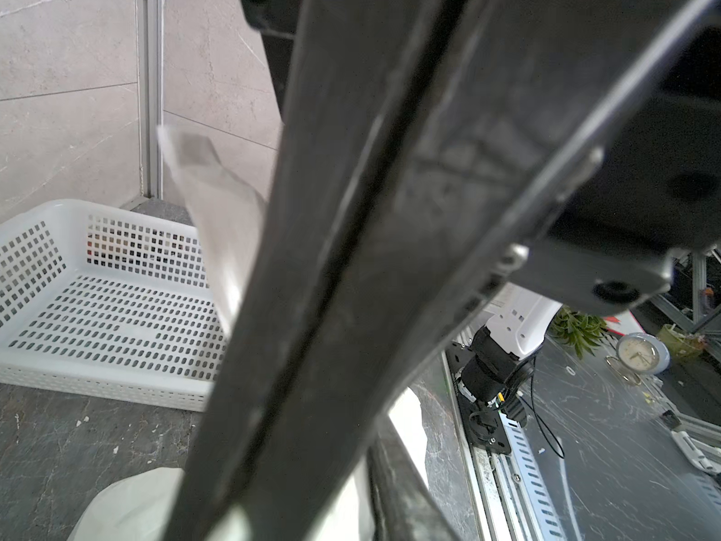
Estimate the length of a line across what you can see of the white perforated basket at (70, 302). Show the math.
True size ≈ 26.0 cm
Opposite edges: (49, 389), (77, 200)
Size in pixels = √((77 - 49)² + (389 - 200)²) = 191 px
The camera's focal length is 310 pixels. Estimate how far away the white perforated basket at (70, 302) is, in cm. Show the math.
Distance from the camera = focal length × true size / size in pixels = 310 × 26.0 / 191 = 42.2 cm
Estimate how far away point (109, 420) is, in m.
0.355
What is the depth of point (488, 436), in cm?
47.5
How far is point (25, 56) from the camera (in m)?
0.426
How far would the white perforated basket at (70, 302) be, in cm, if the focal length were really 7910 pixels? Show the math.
Distance from the camera = focal length × true size / size in pixels = 7910 × 26.0 / 191 = 1076.8 cm
